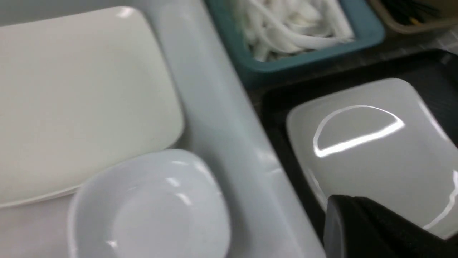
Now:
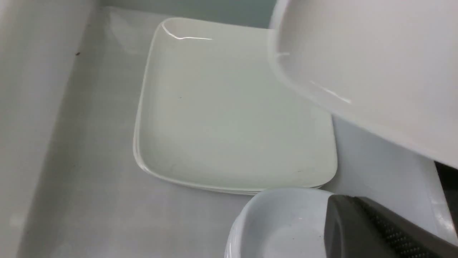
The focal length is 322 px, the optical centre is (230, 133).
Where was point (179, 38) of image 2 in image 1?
out of view
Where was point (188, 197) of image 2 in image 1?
[41, 211]
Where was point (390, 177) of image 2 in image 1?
[213, 113]
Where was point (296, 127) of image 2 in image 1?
[136, 96]
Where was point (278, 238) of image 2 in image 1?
[129, 214]
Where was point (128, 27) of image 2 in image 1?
out of view
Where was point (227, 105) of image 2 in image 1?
[52, 101]
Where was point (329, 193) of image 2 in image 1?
[164, 151]
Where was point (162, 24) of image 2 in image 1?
out of view
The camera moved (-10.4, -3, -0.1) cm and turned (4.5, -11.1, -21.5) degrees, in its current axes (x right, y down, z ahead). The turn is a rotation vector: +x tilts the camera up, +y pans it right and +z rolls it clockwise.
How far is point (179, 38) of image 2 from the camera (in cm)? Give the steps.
Match in image 1: out of view, so can't triangulate
Depth ≈ 43.4 cm
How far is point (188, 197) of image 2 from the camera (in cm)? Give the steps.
Match in image 1: (41, 211)
Lens distortion: small
Corrected for the turn = (41, 211) rotated by (-4.5, 11.1, 21.5) degrees = (96, 171)
Disparity in x = 96 - 188 = -92 px
Pixels from centre = 96 - 230 = -134 px
Depth = (focal length · move right - pixels from centre · move ahead) / disparity = (322 · (-10.4) - (-134) · (-0.1)) / (-92) = (-3348.8 - 13.4) / (-92) = -3362.2 / (-92) = 36.5 cm
